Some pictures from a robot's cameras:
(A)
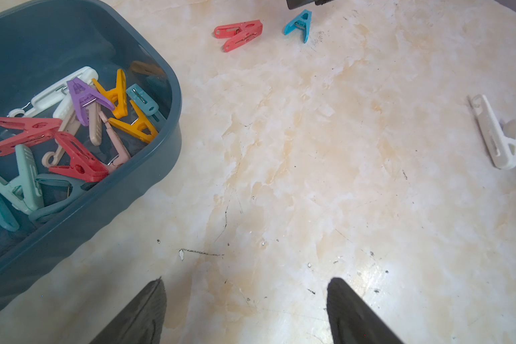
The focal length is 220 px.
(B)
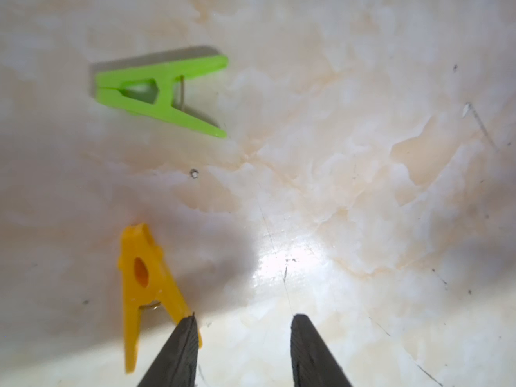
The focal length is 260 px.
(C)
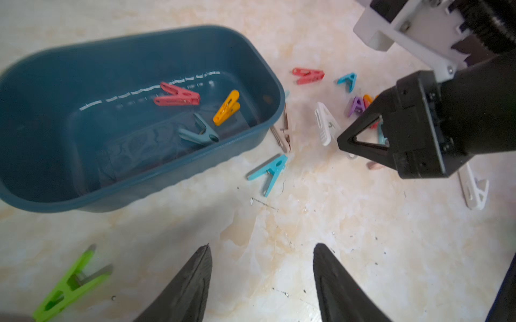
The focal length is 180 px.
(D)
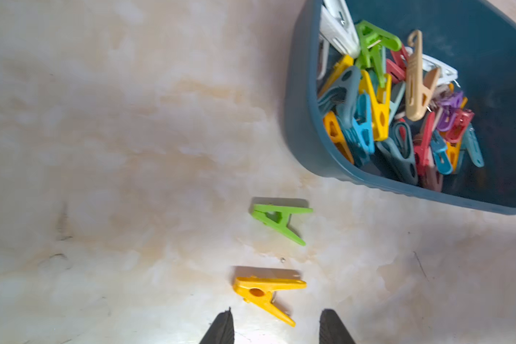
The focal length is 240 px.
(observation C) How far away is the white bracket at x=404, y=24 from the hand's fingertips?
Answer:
19.2 centimeters
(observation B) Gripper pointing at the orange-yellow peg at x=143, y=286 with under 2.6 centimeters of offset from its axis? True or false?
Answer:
False
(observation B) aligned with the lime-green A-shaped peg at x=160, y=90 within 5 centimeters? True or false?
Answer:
False
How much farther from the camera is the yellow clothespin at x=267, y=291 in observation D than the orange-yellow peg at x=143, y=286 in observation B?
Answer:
7.8 centimeters
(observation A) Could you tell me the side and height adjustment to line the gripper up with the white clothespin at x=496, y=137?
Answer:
Right 25.9 centimeters and up 1.1 centimeters
